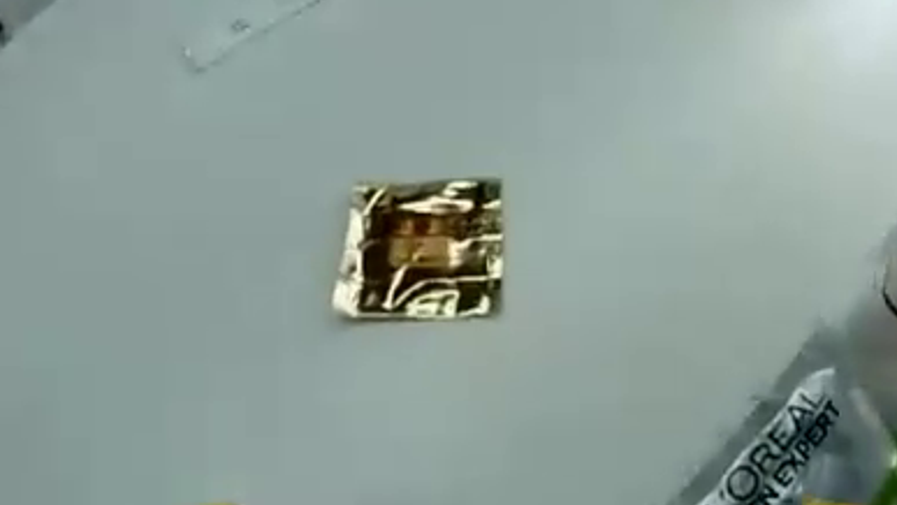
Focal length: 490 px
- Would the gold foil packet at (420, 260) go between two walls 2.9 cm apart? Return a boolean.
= False
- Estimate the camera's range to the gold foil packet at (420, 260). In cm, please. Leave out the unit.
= 18.8
